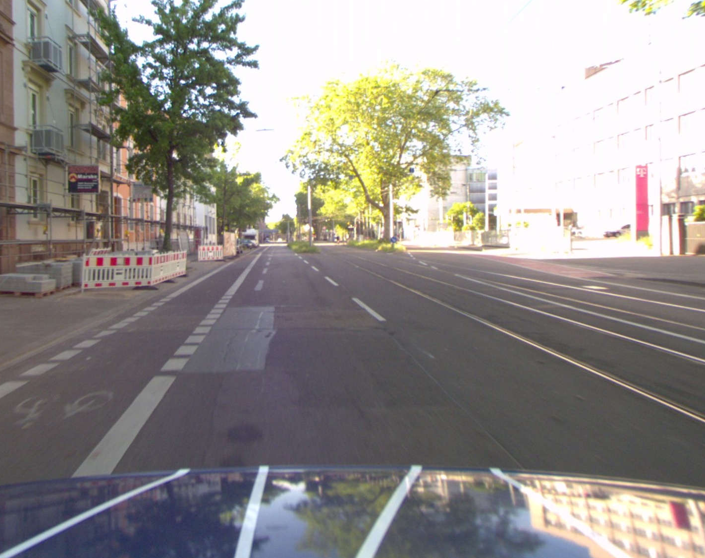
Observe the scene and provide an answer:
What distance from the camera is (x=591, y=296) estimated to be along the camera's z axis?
1165 centimetres

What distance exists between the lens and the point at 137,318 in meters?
9.21

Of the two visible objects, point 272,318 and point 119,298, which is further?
point 119,298

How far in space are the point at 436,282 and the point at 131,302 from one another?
8.75 meters

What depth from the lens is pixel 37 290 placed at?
979cm

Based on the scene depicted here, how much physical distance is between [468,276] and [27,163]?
16342mm

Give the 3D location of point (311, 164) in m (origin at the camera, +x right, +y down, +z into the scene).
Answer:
(-4.96, -13.20, 51.46)

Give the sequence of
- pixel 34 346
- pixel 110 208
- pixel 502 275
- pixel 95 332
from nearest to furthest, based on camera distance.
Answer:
pixel 34 346
pixel 95 332
pixel 502 275
pixel 110 208

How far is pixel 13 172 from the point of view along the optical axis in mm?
13753

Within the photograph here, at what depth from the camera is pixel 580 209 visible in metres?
77.8

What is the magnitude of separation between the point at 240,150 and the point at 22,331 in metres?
33.1

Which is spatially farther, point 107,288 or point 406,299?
point 107,288

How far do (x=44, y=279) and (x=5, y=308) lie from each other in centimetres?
162

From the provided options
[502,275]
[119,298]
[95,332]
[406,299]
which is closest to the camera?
[95,332]

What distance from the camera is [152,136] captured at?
17.6 m

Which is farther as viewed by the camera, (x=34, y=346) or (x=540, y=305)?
(x=540, y=305)

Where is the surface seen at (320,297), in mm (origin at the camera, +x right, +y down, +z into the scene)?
(-855, 433, 11239)

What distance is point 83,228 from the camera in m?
19.4

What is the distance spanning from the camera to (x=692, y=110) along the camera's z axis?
57.1 m

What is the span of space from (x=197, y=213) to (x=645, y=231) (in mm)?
42491

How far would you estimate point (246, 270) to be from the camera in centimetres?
2164

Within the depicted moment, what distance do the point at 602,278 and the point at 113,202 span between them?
22285 millimetres

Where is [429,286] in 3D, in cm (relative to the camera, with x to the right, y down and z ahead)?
(196, 17, 1305)
